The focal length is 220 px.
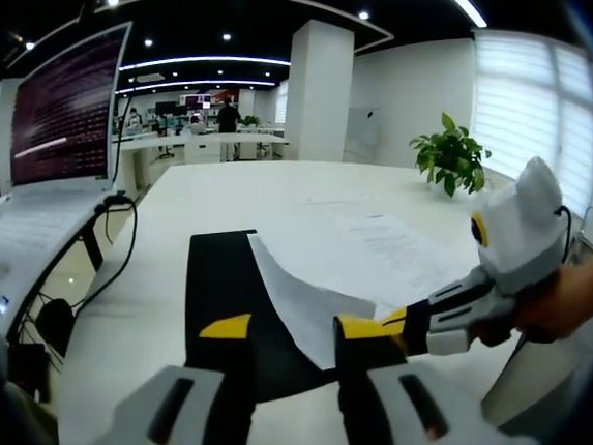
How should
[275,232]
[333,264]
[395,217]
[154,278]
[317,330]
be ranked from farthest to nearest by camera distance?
[395,217], [275,232], [333,264], [154,278], [317,330]

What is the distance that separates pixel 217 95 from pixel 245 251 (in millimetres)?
7153

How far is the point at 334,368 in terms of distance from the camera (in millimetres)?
181

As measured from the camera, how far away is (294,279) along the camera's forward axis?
0.988ft

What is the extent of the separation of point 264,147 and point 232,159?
31.99 inches

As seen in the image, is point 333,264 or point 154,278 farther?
point 333,264

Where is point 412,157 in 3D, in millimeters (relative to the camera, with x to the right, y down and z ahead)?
(1621, -892, 2633)

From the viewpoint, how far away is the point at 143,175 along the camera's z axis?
8.401 feet

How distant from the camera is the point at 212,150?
6.879ft

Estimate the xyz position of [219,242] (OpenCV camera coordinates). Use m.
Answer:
(-0.138, 0.037, 0.374)

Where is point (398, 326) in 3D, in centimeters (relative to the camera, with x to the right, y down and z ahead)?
(7.9, 8.1, 14.1)

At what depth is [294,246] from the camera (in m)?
0.379

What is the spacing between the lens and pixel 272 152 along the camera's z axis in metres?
4.727

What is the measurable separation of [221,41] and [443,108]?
430.8cm

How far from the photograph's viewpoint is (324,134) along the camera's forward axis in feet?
9.360

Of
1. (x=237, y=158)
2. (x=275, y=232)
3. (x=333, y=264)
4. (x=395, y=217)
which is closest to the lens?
(x=333, y=264)

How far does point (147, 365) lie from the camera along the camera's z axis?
5.75 inches

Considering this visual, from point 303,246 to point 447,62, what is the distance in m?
3.184

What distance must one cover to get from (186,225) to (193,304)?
8.98 inches

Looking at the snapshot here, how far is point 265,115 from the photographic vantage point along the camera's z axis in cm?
646.7

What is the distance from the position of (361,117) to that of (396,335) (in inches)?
146.39

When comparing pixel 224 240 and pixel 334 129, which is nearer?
pixel 224 240

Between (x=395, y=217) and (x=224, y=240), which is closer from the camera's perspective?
(x=224, y=240)
